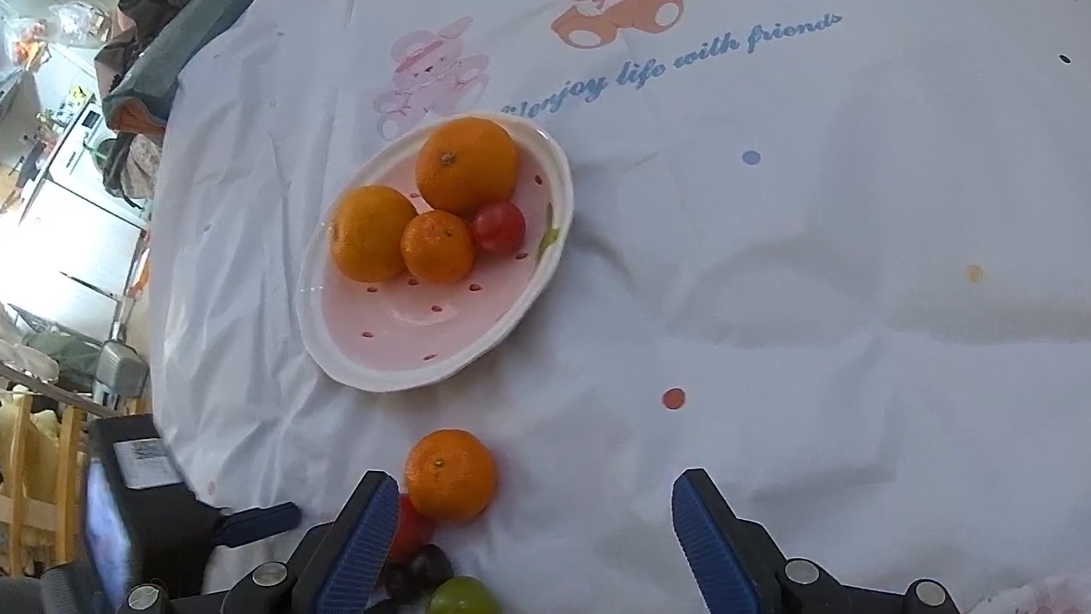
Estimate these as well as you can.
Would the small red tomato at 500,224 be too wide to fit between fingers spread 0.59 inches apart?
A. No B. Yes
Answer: B
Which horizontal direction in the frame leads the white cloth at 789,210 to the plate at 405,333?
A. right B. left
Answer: B
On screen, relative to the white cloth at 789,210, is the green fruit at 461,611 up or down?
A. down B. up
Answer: A
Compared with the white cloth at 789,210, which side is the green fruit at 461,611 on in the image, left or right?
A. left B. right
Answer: A
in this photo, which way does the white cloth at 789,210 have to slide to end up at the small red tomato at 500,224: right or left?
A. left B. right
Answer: A
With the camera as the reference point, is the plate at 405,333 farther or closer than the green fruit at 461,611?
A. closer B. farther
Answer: B
